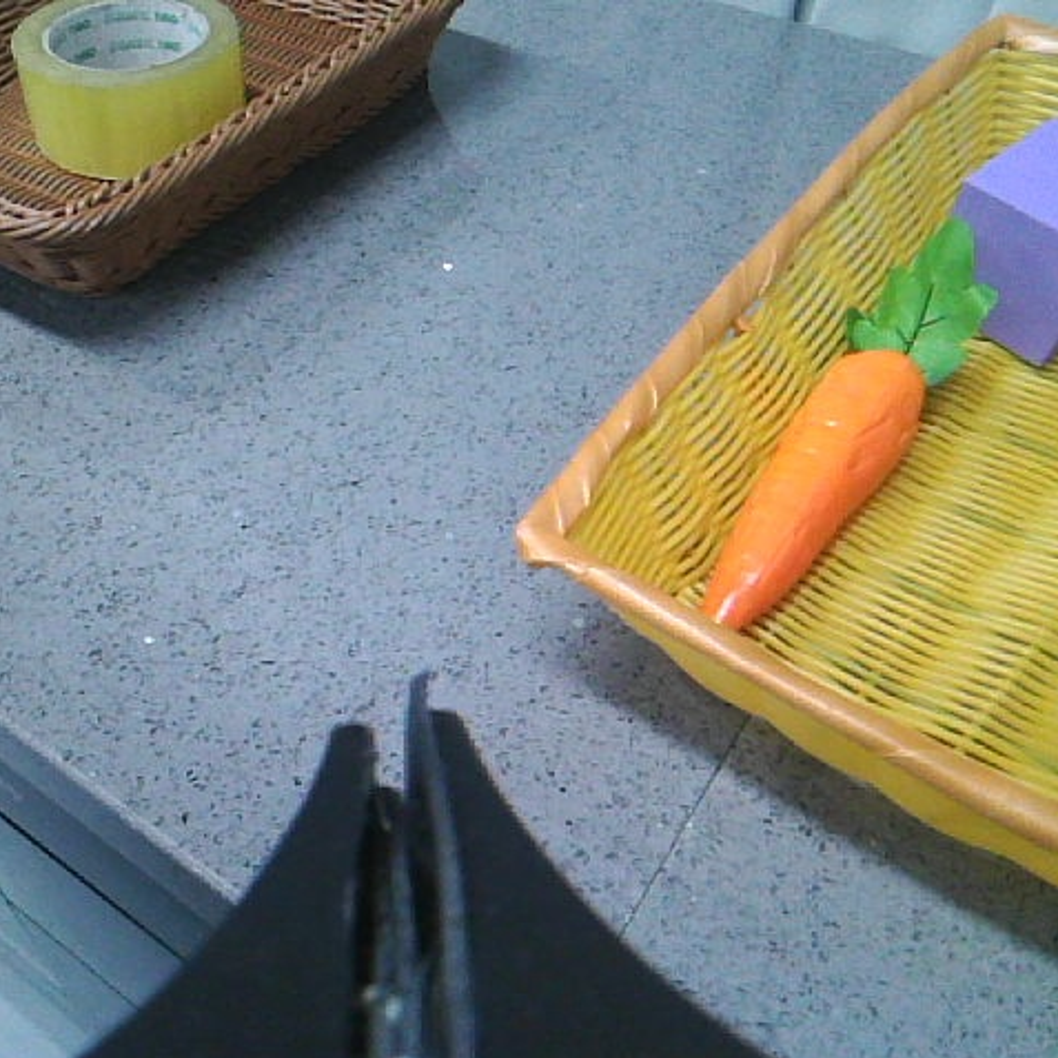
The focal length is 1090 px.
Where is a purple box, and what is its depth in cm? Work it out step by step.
Position in the image: (1030, 205)
Edges: (1024, 138), (1024, 358)
Size in pixels = 358 - 138 = 220 px
Real size ~ 8.5 cm
Depth = focal length * real size / size in pixels = 1090 * 8.5 / 220 = 42.1 cm
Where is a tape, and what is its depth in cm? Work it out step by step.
Position in the image: (127, 78)
Edges: (23, 89), (242, 89)
Size in pixels = 242 - 23 = 219 px
Real size ~ 10.4 cm
Depth = focal length * real size / size in pixels = 1090 * 10.4 / 219 = 51.8 cm
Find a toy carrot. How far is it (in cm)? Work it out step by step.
Position in the image: (846, 438)
Edges: (806, 400), (901, 458)
Size in pixels = sqrt((901 - 806)**2 + (458 - 400)**2) = 111 px
Real size ~ 3.7 cm
Depth = focal length * real size / size in pixels = 1090 * 3.7 / 111 = 36.3 cm
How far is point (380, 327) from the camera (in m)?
0.48
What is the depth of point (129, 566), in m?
0.39
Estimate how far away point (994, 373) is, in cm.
44.0
